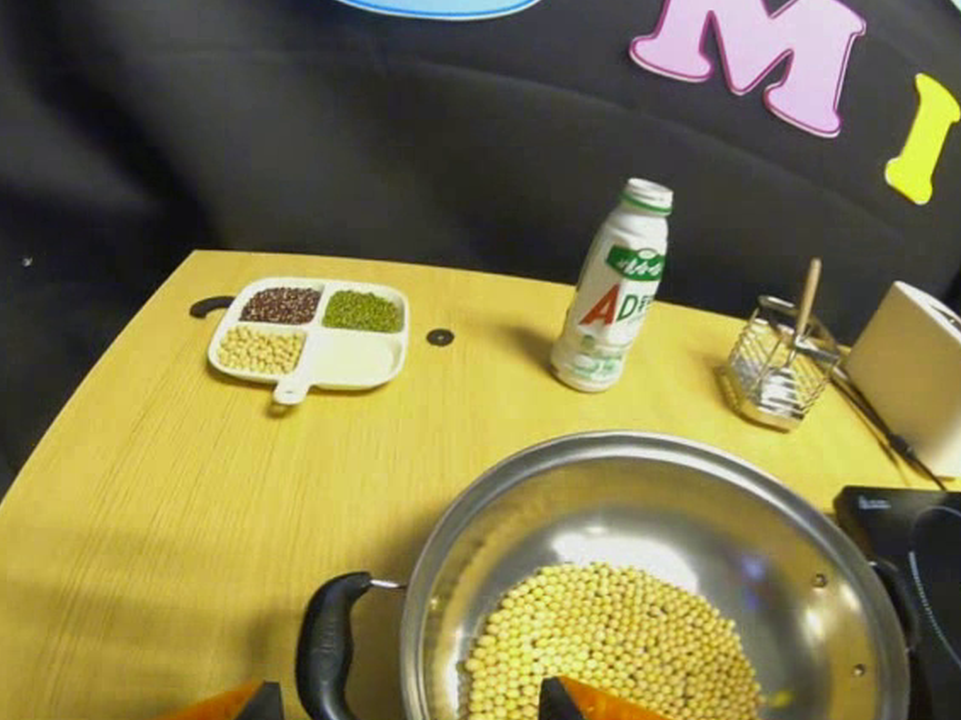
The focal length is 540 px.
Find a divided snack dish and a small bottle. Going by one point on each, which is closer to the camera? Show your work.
Divided snack dish: pixel (351, 358), depth ~ 42.3 cm
Small bottle: pixel (623, 268), depth ~ 37.2 cm
Compare the depths: 37.2 < 42.3
Closer: small bottle
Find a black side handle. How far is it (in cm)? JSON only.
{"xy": [327, 622], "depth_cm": 19.5}
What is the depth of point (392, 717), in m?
0.233
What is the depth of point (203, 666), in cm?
23.7
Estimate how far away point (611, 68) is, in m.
0.470
